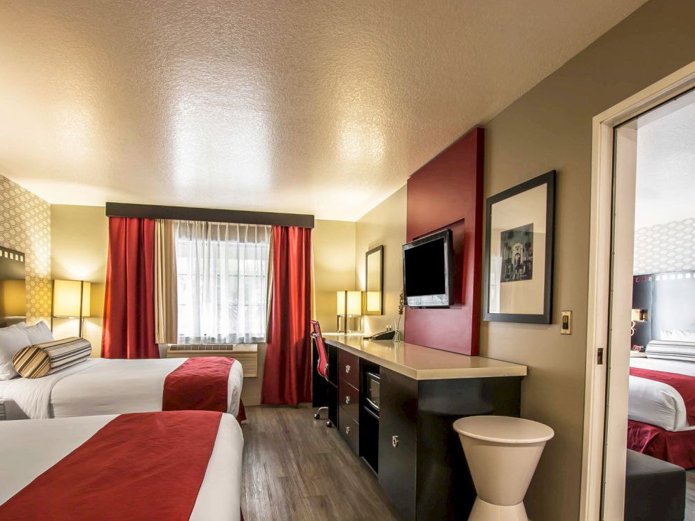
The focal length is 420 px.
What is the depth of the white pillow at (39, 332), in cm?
381.6
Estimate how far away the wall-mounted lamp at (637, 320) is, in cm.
539.5
